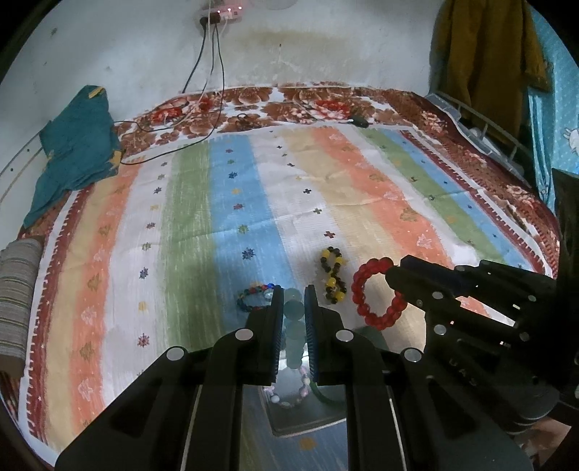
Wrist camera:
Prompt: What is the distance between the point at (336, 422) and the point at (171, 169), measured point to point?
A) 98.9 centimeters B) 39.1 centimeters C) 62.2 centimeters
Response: C

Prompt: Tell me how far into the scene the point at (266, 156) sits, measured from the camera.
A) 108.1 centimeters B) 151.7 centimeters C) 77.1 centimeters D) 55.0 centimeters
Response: D

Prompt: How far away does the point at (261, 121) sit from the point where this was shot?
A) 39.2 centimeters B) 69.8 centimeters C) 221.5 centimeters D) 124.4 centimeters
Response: B

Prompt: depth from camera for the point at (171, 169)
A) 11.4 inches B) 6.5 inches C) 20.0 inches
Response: C

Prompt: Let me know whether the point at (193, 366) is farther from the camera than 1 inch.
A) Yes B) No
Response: A

